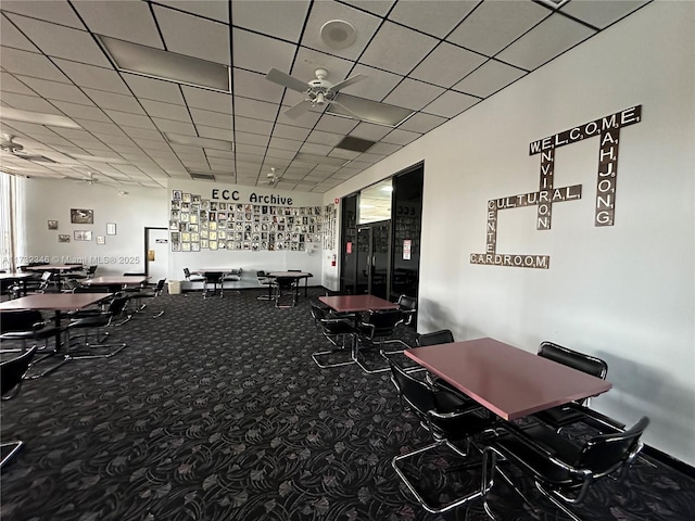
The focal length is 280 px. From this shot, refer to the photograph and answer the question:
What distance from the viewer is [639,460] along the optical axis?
7.27 ft

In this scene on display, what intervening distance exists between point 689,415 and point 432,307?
2942 millimetres

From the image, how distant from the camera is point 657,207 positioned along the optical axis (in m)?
2.21

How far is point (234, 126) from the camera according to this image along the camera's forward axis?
4.83m

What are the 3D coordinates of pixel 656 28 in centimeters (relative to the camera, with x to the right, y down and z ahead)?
(245, -184, 224)

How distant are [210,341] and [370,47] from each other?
182 inches

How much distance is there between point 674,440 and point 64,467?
14.7 ft

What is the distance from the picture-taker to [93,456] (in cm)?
212

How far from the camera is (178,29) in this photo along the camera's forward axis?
2674 mm

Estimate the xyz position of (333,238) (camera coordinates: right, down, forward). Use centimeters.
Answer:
(-46, -75, 947)

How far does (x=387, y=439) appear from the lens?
7.86 feet

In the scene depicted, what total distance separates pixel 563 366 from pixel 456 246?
2365 mm

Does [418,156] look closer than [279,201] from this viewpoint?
Yes

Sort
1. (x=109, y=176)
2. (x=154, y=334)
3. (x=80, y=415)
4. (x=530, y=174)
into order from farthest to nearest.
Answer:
(x=109, y=176) → (x=154, y=334) → (x=530, y=174) → (x=80, y=415)

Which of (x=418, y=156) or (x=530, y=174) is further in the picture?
(x=418, y=156)

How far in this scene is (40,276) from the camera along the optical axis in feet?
24.5

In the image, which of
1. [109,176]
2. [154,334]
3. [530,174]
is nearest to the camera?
[530,174]

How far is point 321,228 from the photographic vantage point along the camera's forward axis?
1055 centimetres

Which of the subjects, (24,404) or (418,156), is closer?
(24,404)

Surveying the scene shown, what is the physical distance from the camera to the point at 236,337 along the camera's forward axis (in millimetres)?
4824

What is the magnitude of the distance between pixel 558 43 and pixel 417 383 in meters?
3.45

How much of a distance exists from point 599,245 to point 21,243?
14.3 meters

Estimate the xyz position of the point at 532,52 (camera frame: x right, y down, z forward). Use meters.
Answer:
(1.88, -2.11, 2.87)
